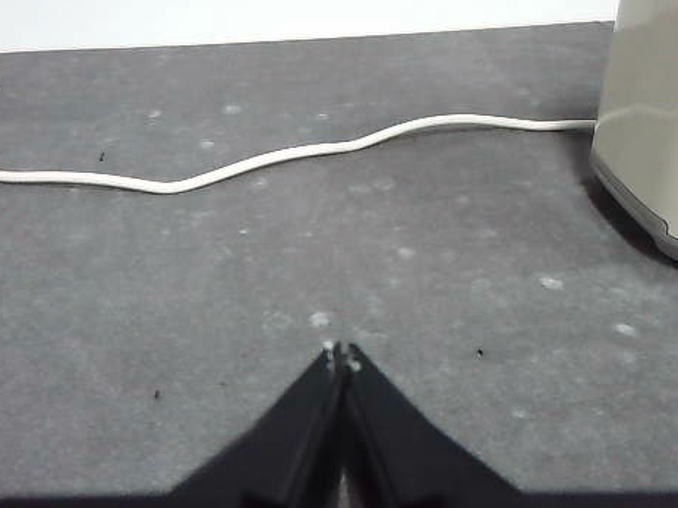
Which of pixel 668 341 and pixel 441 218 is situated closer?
pixel 668 341

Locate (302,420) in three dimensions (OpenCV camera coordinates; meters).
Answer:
(-0.005, 0.025, 0.099)

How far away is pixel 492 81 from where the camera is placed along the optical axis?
0.614m

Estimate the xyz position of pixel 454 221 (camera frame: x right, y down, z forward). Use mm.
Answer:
(72, -20, 410)

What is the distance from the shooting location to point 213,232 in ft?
1.340

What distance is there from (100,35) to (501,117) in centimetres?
45.5

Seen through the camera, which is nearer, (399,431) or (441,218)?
(399,431)

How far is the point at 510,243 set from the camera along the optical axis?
38.7 cm

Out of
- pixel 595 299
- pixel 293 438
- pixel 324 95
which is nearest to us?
pixel 293 438

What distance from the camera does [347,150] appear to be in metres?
0.496

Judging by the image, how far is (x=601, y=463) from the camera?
0.259 meters

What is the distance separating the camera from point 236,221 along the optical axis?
0.418m

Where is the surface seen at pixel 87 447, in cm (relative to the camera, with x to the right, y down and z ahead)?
(-10.2, 7.8, 27.5)

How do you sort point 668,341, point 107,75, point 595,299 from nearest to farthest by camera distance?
point 668,341, point 595,299, point 107,75

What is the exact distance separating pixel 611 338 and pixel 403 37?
20.23 inches

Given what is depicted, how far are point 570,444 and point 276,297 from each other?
0.524 feet

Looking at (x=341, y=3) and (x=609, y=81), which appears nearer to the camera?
(x=609, y=81)

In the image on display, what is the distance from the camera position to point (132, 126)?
21.51 inches

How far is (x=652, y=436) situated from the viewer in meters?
0.269

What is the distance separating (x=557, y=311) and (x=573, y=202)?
116mm

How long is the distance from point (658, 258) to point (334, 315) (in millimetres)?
184

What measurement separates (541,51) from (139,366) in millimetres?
543

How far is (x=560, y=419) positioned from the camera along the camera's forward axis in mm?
278
